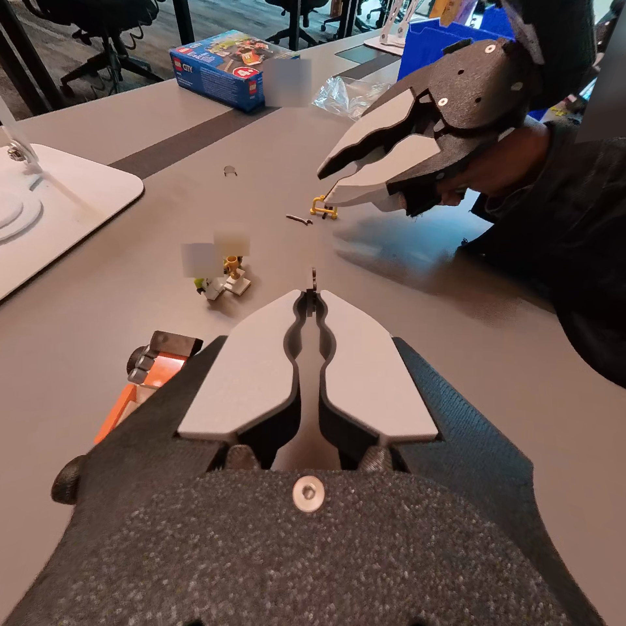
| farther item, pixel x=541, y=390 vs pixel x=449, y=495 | Pixel x=541, y=390 |
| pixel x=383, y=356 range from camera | 87 mm |
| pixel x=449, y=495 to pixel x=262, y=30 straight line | 4685 mm |
